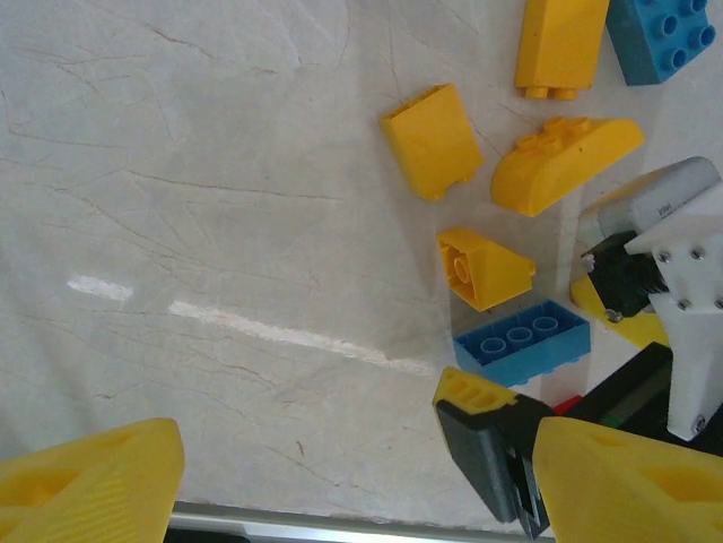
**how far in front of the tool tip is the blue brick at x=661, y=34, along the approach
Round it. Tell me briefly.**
15 cm from the fingertips.

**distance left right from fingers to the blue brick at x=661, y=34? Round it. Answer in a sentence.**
It comes to 13 cm right.

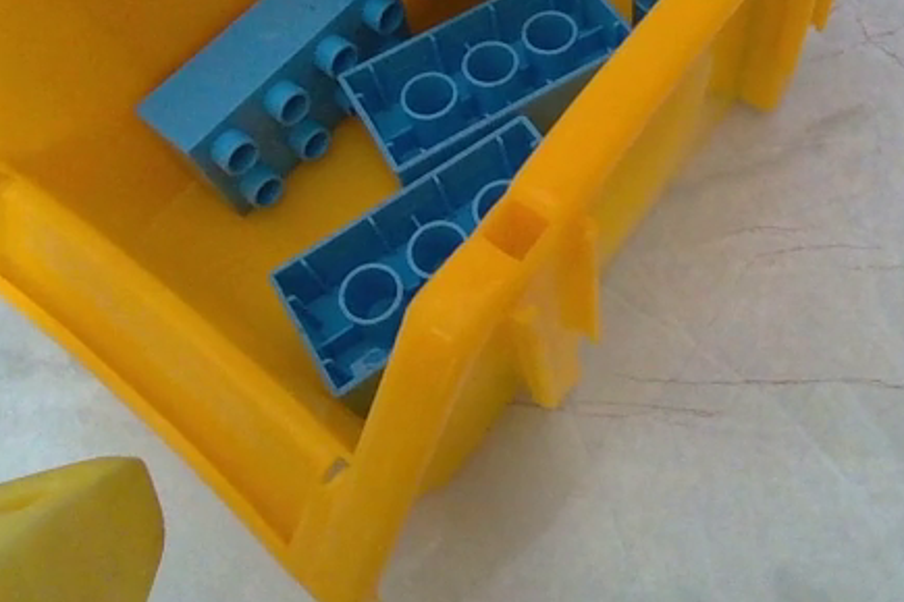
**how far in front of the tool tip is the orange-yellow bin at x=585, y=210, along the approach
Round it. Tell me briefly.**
3 cm from the fingertips.

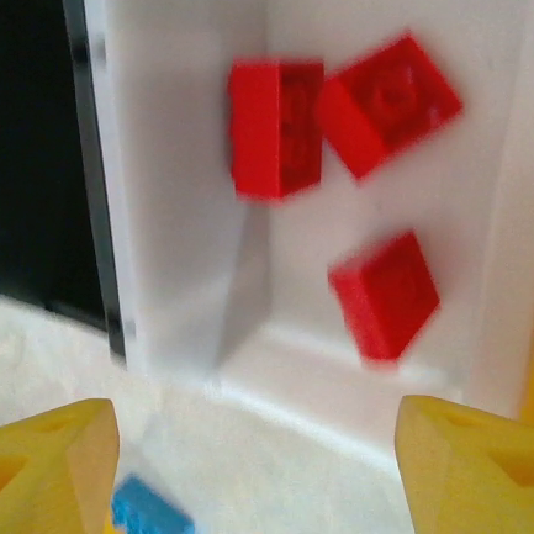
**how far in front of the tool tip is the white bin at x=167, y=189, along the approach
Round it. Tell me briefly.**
9 cm from the fingertips.

